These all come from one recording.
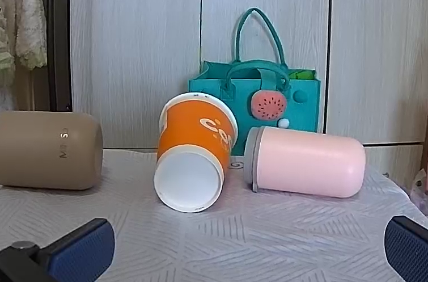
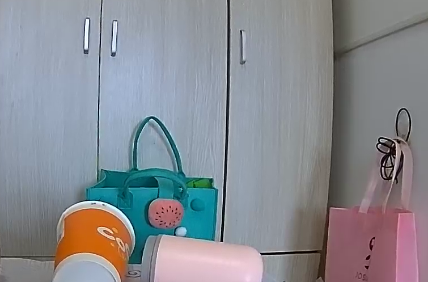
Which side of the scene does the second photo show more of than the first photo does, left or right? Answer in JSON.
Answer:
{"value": "right"}
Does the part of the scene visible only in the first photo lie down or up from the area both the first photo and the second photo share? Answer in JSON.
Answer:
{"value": "down"}
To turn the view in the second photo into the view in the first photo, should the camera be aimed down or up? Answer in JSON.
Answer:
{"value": "down"}
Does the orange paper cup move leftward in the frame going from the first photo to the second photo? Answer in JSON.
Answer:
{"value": "yes"}
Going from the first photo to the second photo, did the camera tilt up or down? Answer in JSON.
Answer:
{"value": "up"}
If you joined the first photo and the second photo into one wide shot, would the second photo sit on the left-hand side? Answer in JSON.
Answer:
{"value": "no"}
